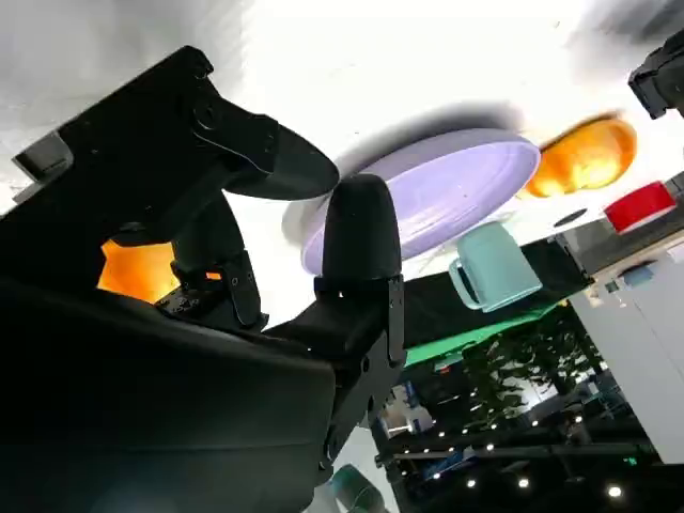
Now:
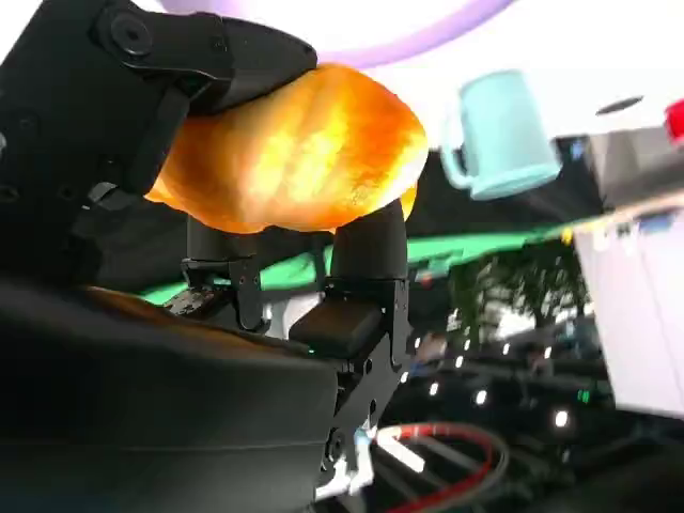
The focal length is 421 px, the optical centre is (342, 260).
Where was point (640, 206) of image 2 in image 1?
[620, 265]
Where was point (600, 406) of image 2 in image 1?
[651, 471]
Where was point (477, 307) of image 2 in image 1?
[494, 383]
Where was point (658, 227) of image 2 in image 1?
[642, 277]
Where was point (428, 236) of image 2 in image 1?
[444, 337]
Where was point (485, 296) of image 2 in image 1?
[500, 372]
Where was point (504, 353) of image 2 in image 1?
[534, 425]
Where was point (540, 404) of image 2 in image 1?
[588, 480]
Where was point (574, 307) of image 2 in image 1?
[590, 366]
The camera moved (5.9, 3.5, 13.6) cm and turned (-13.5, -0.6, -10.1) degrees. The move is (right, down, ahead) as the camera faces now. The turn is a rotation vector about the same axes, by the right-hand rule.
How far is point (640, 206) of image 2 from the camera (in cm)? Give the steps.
Same point in image 1: (620, 265)
Lens distortion: small
Without the rotation = (620, 265) rotated by (13.5, 0.6, 10.1) degrees = (633, 215)
Parallax in y = 215 - 206 = 9 px, too small to triangulate
Depth ≈ 178.9 cm
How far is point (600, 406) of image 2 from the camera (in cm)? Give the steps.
Same point in image 1: (651, 471)
Lens distortion: small
Without the rotation = (651, 471) rotated by (13.5, 0.6, 10.1) degrees = (598, 405)
Parallax in x = 598 - 600 = -2 px, too small to triangulate
Depth ≈ 365.6 cm
